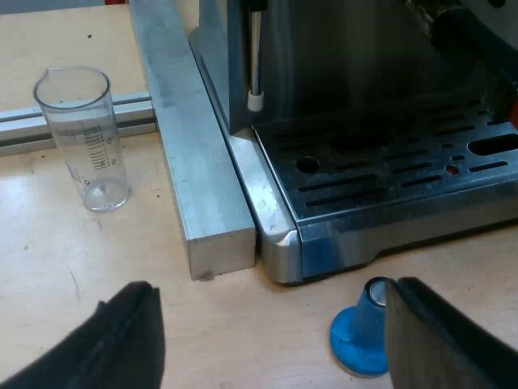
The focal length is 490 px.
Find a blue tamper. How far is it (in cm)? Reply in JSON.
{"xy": [362, 336], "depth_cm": 32.5}
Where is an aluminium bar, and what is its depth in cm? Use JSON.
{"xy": [190, 154], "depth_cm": 40.5}
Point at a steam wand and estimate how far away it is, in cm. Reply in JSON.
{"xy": [256, 57], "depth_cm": 36.4}
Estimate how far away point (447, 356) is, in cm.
8.6
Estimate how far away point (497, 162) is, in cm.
40.4
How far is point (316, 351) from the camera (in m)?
0.35
